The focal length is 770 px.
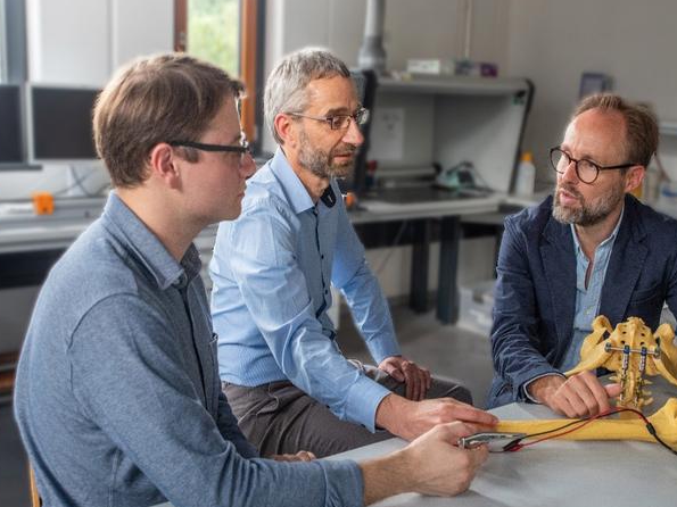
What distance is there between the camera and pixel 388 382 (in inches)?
75.2

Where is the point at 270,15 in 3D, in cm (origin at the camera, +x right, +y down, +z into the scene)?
(-34, -120, 393)

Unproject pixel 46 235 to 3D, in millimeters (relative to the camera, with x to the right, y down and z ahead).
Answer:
(-1035, -62, 2786)

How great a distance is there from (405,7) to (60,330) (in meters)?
3.79

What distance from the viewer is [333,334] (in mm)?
1896

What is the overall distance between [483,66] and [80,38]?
6.70 ft

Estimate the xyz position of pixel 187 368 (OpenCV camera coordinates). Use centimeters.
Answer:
(-21, 16, 107)

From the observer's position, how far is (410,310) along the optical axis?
184 inches

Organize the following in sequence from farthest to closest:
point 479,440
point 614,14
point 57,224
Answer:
point 614,14
point 57,224
point 479,440

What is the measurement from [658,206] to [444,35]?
162 centimetres

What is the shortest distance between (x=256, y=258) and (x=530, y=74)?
3618mm

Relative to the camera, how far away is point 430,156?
15.7ft

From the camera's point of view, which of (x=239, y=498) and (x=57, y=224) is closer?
(x=239, y=498)

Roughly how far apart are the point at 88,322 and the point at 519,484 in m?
0.63

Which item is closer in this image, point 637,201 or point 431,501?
point 431,501

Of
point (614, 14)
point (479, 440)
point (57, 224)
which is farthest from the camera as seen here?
point (614, 14)

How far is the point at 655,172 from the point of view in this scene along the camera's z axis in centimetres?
408

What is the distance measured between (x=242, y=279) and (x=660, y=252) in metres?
0.92

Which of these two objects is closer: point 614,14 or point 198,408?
point 198,408

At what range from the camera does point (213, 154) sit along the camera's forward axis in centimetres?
110

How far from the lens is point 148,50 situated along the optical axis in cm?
355

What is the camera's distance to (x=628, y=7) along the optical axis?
13.9 feet

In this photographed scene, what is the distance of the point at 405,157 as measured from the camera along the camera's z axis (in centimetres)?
466
